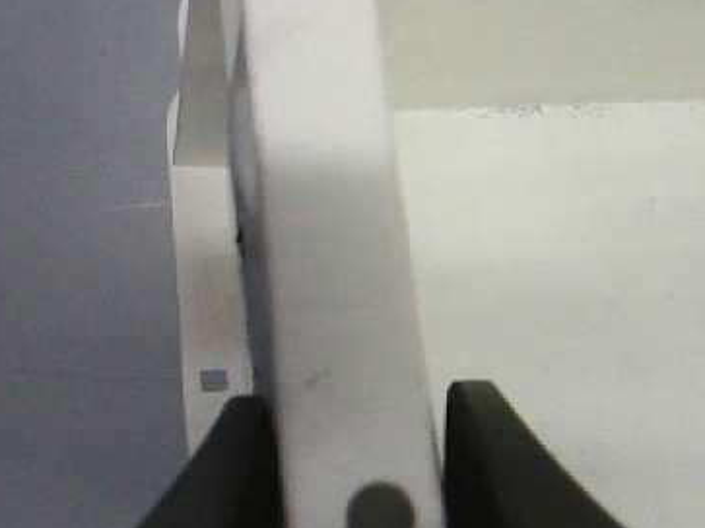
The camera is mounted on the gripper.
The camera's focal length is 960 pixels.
[request] Depth estimate for the spot at pixel (604, 393), please.
[reply] approx. 408 millimetres
[request] Compared with the spot at pixel (610, 488), is the spot at pixel (393, 371) closer to the camera? Reply YES or NO.
[reply] YES
[request] From where the camera is, is the spot at pixel (430, 429) the more distant one compared to the spot at pixel (527, 251)? Reply YES or NO.
[reply] NO
[request] Answer this for the image: the spot at pixel (585, 350) closer to the camera than the spot at pixel (309, 26)? Reply YES or NO.
[reply] NO
